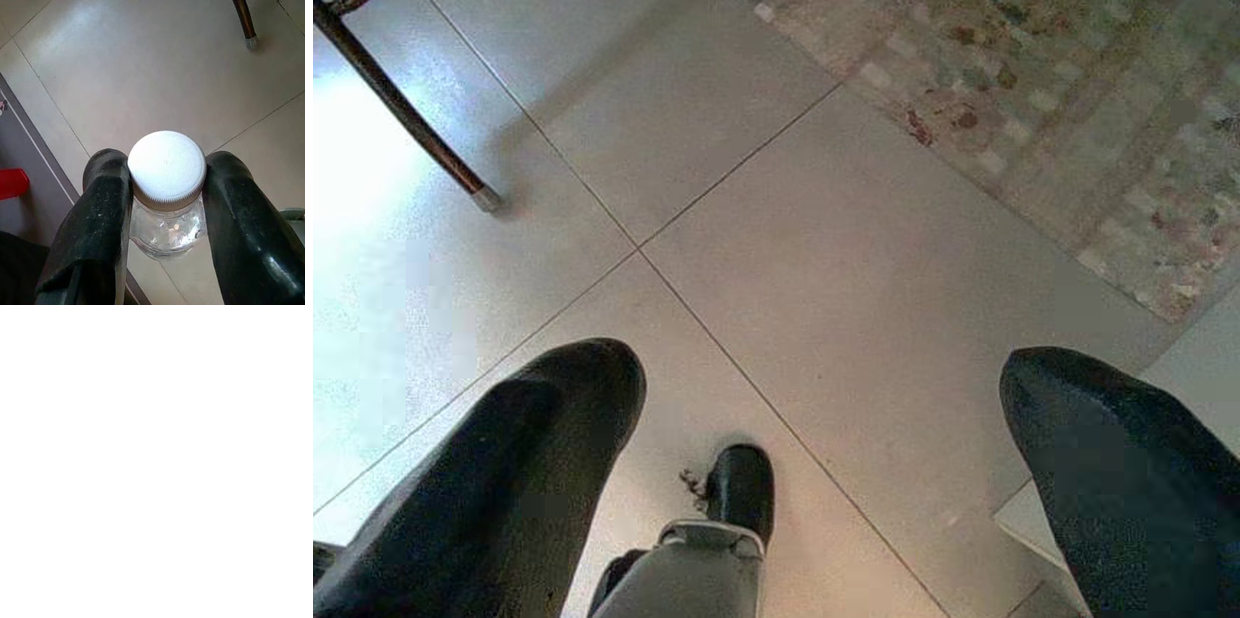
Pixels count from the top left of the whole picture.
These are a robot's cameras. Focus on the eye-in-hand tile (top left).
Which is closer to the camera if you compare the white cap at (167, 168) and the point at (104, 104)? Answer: The white cap at (167, 168)
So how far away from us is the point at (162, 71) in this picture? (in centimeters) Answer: Roughly 64cm
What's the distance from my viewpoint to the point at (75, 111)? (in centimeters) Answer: Roughly 70cm
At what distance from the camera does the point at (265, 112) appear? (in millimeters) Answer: Roughly 594mm
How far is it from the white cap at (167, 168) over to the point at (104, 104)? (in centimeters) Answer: Roughly 62cm
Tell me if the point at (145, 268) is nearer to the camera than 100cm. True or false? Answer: True
